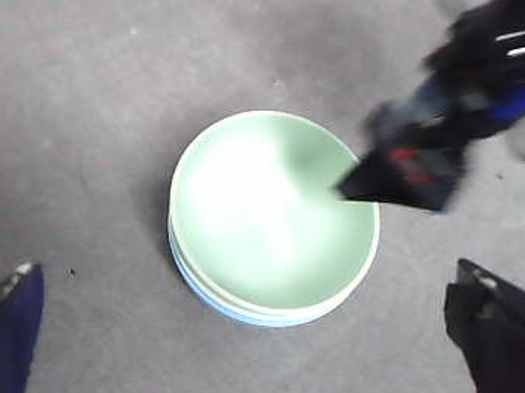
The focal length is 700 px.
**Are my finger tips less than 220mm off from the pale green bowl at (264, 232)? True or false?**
False

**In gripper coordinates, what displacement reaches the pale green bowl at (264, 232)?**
Right 13mm, down 173mm, forward 352mm

